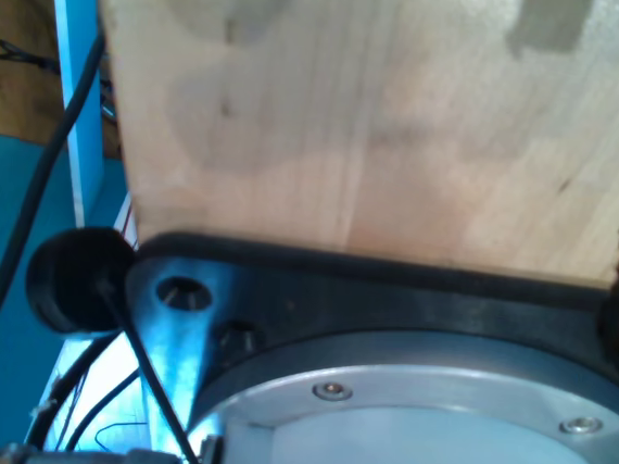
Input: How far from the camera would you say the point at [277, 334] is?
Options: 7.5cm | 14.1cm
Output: 14.1cm
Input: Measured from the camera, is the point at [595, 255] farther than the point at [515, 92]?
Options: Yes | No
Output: Yes
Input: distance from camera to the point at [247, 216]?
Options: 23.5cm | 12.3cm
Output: 12.3cm
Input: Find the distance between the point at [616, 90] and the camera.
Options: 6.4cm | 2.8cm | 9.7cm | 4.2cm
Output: 9.7cm
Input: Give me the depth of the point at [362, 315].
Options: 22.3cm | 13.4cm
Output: 13.4cm
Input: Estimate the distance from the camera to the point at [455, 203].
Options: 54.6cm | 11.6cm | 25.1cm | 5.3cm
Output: 11.6cm
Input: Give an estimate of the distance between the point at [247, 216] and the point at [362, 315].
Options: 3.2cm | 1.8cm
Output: 3.2cm
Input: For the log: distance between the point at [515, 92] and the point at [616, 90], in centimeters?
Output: 1.4cm.
